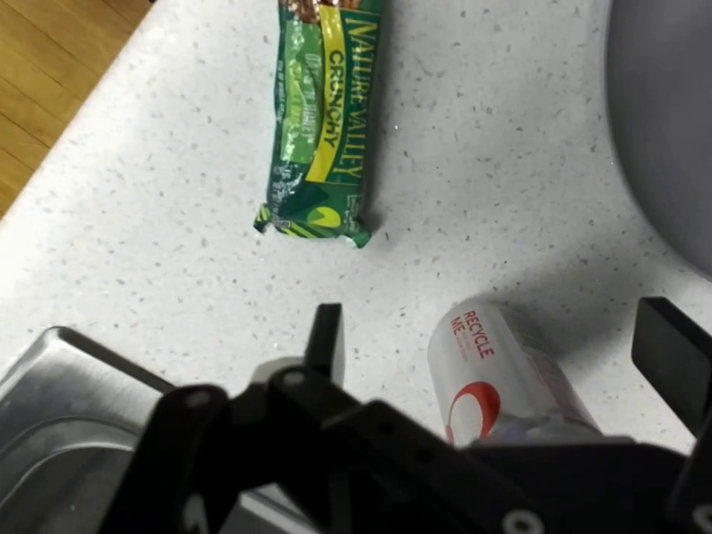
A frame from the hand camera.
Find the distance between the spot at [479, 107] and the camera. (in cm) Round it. Maybe 24 cm.
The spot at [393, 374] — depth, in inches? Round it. About 11 in from the camera.
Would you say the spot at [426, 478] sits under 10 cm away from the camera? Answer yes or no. Yes.
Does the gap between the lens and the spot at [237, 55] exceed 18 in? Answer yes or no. No.
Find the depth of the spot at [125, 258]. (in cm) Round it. Roughly 26 cm from the viewpoint.
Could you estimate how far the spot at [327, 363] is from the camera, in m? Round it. I'd say 0.12 m.
